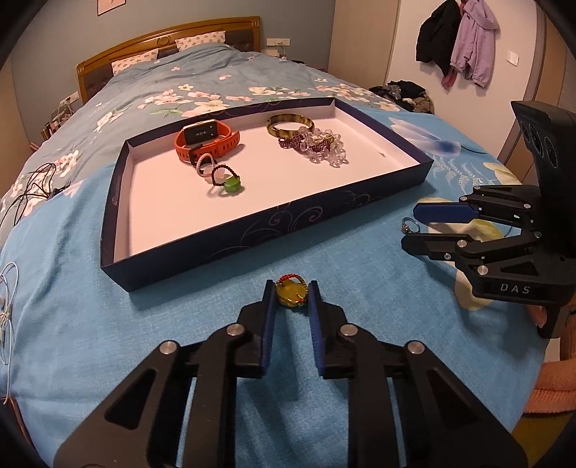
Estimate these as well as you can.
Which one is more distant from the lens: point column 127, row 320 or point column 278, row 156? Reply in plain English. Probably point column 278, row 156.
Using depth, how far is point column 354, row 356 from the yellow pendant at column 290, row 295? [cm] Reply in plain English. 6.1 cm
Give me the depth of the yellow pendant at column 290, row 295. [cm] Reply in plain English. 12.1 cm, roughly.
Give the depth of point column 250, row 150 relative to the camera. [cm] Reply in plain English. I'd estimate 22.4 cm.
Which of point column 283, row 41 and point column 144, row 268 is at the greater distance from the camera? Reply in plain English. Point column 283, row 41 is further.
